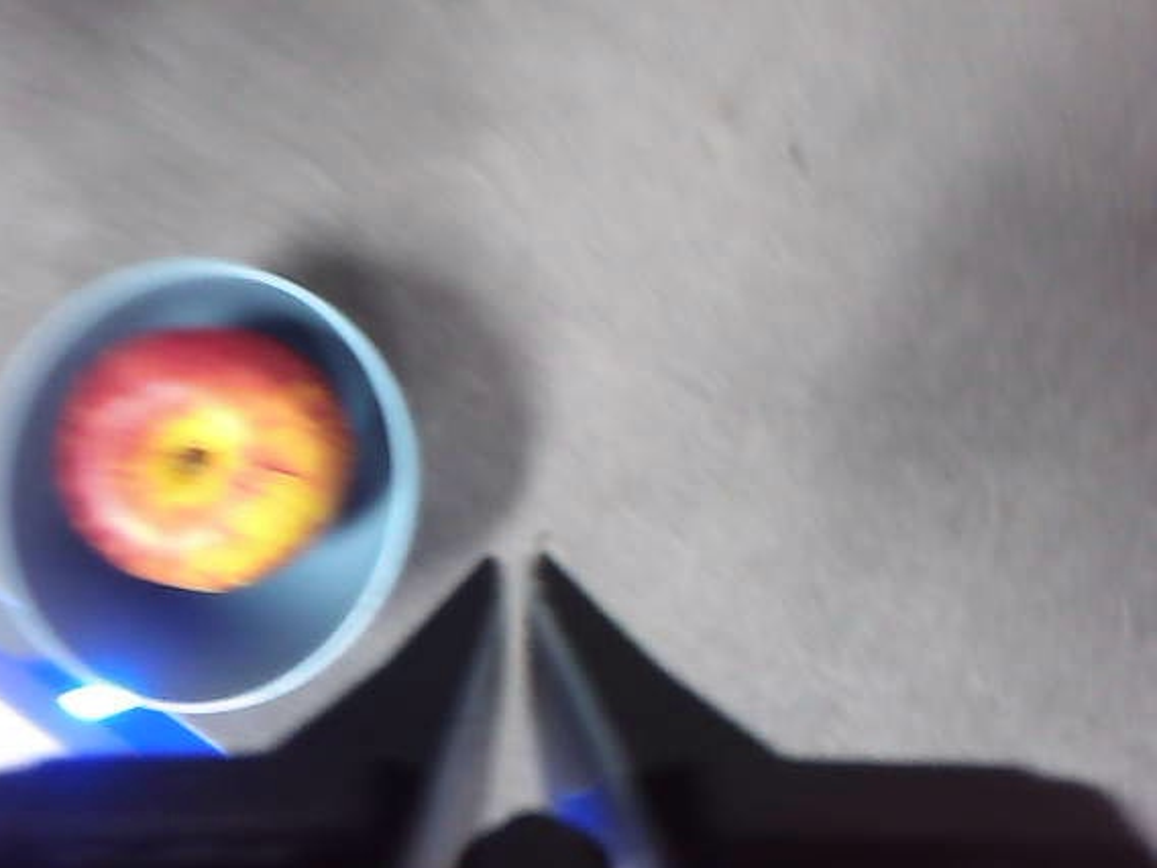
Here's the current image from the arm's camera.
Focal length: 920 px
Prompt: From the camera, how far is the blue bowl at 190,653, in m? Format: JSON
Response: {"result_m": 0.265}

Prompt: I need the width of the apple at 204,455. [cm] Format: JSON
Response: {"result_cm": 7.7}

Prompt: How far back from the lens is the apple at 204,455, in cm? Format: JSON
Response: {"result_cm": 24.0}

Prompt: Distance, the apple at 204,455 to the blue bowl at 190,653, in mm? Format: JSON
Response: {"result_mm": 65}

